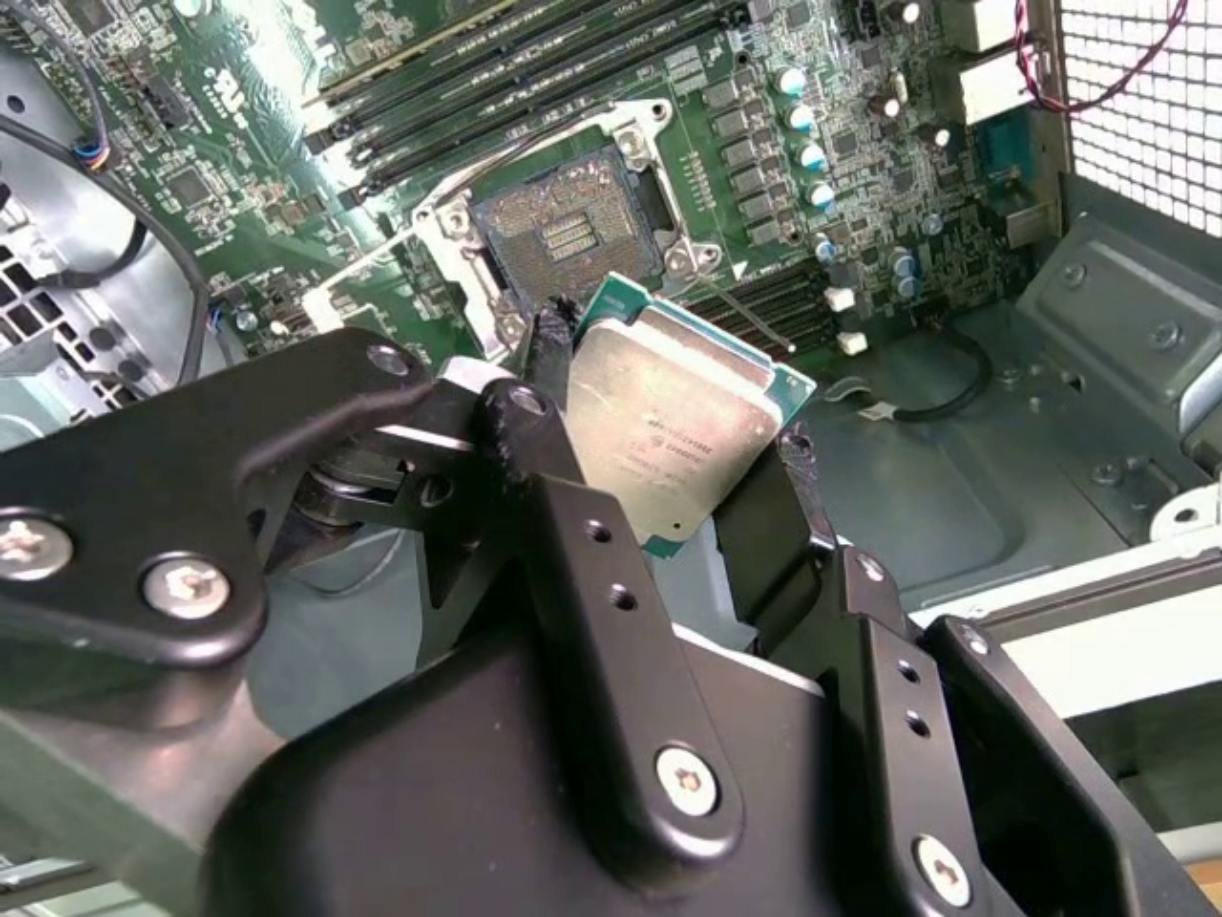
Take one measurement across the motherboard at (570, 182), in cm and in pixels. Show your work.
Real size ≈ 32.2 cm
Edges: (125, 182), (997, 182)
Size in the image = 997 − 125 = 872 px
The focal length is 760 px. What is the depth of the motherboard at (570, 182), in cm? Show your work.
Depth = focal length × real size ÷ size in the image = 760 × 32.2 ÷ 872 = 28.1 cm
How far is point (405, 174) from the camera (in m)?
0.27
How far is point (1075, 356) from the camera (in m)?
0.22
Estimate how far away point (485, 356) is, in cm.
30.1
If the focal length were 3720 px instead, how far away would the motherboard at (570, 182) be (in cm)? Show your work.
Depth = focal length × real size ÷ size in the image = 3720 × 32.2 ÷ 872 = 137.4 cm
